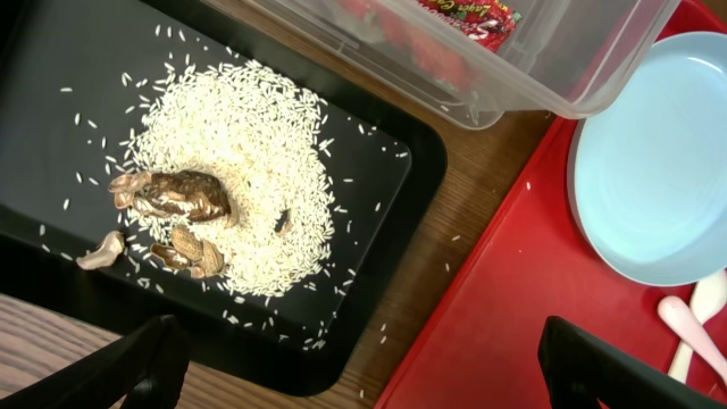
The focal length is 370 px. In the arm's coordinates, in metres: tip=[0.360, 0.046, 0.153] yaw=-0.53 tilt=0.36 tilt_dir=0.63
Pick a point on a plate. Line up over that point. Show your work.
Plate: at (659, 159)
Going straight down, the gripper lands at: (327, 225)
Error right in the picture ≈ 0.259 m
Error up in the picture ≈ 0.046 m
Picture right, in the arm's axes = (cos(yaw), sin(yaw)) = (cos(-0.53), sin(-0.53)) = (0.863, -0.506)
Picture up, in the arm's axes = (-sin(yaw), cos(yaw)) = (0.506, 0.863)
Move = error right · picture right + error up · picture up = 0.259 · (0.863, -0.506) + 0.046 · (0.506, 0.863) = (0.247, -0.091) m
Goal = tip + move = (0.360, 0.046) + (0.247, -0.091) = (0.607, -0.045) m
Length of the move = √(0.247² + (-0.091)²) = 0.263 m
Lined up before the move (within 0.02 m)? 0.263 ≥ 0.02, so no
